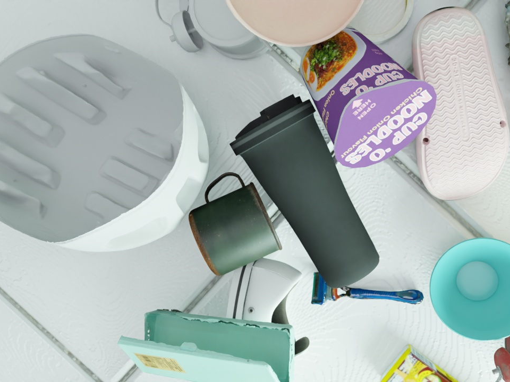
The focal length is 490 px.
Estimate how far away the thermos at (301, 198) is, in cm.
57.2
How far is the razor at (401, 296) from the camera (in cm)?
61.7
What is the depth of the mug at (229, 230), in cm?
55.6
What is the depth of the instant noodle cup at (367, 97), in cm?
52.8
